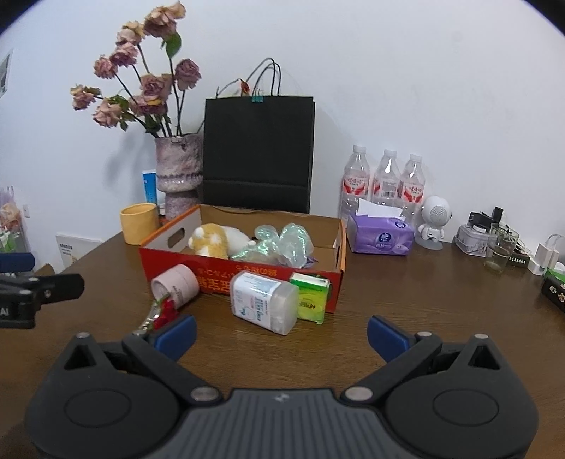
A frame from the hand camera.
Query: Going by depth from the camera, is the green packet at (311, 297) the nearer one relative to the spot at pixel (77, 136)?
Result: yep
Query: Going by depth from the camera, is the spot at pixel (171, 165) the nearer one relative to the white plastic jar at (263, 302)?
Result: nope
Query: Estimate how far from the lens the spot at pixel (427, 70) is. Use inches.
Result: around 19in
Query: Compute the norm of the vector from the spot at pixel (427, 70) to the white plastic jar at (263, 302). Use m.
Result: around 0.69m
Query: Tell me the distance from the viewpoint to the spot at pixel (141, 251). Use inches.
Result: around 16in
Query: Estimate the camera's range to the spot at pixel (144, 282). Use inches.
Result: around 17in
